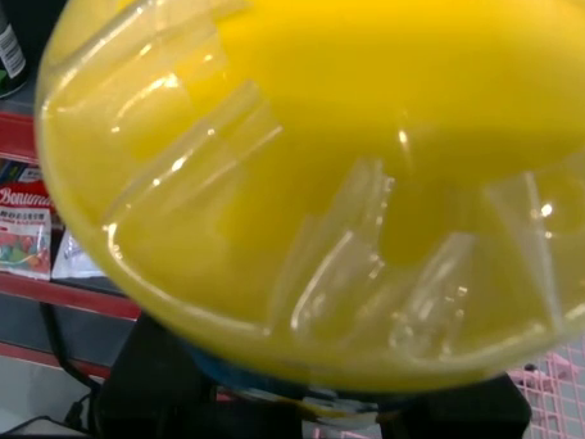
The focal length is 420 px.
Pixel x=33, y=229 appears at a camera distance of 0.677 m.
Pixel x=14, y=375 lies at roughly 1.032 m from the camera.
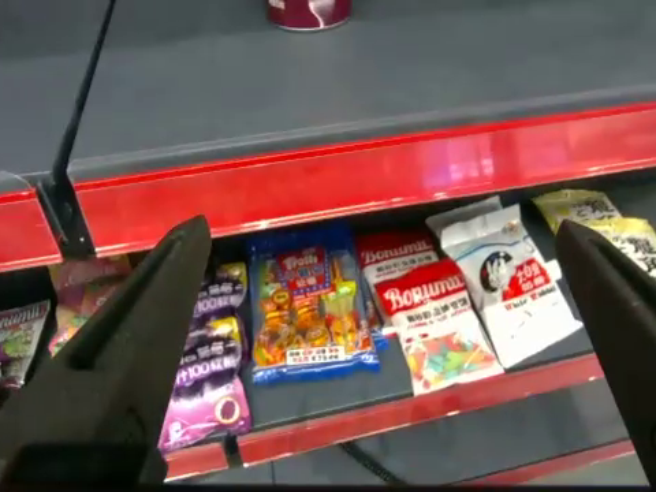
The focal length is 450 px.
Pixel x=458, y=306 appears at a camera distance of 0.591 m.
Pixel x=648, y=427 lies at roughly 0.085 m from the camera.
